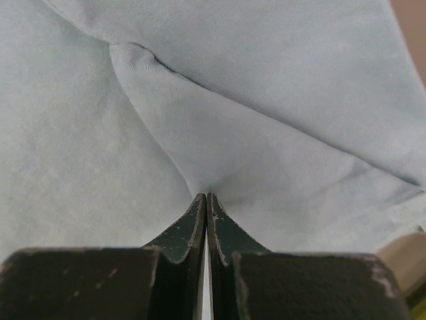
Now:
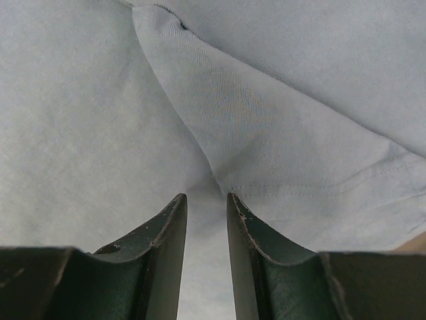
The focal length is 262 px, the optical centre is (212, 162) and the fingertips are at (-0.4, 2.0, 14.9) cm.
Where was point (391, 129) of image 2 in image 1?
[355, 147]
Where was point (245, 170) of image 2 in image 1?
[220, 189]
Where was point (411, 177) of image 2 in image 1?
[376, 191]
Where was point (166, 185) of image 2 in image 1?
[146, 205]
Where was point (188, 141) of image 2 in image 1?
[166, 163]
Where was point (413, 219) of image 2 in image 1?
[381, 228]
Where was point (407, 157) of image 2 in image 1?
[371, 172]
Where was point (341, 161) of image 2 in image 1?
[311, 176]
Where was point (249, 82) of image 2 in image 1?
[219, 109]
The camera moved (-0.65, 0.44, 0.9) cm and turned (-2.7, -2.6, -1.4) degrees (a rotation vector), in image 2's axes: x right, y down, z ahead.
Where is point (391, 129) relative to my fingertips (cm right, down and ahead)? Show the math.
Match in image 1: (355, 147)
Lens distortion: small
With the camera's turn undone = (355, 147) rotated by (2.7, 2.6, 1.4) degrees = (372, 138)
Disparity in x = 372 - 391 = -19 px
Pixels from centre = 372 - 212 = 160 px
Depth = (focal length × move right - pixels from centre × move ahead) / disparity = (262 × (-0.65) - 160 × 0.9) / (-19) = (-170.3 - 144) / (-19) = -314.3 / (-19) = 16.5 cm
Right of the camera = (x - centre x) × depth / focal length = (391 - 212) × 16.5 / 262 = 11.3 cm
Down from the camera = (y - centre y) × depth / focal length = (129 - 162) × 16.5 / 262 = -2.1 cm
Offset = (right, down, depth) - fingertips = (11.3, -2.1, 16.5) - (-0.4, 2.0, 14.9) = (11.7, -4.1, 1.6) cm
If I closed now, would that point be between the fingertips? no
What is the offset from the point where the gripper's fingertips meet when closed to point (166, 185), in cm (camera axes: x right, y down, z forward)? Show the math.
Match in image 1: (146, 205)
Lens distortion: small
With the camera's turn undone = (146, 205) rotated by (2.7, 2.6, 1.4) degrees = (158, 191)
Disparity in x = 158 - 166 = -8 px, too small to triangulate
Estimated depth ≈ 15.1 cm
Right of the camera = (x - centre x) × depth / focal length = (166 - 212) × 15.1 / 262 = -2.7 cm
Down from the camera = (y - centre y) × depth / focal length = (185 - 162) × 15.1 / 262 = 1.3 cm
Offset = (right, down, depth) - fingertips = (-2.7, 1.3, 15.1) - (-0.4, 2.0, 14.9) = (-2.3, -0.7, 0.2) cm
If I closed now, would that point be between the fingertips? maybe
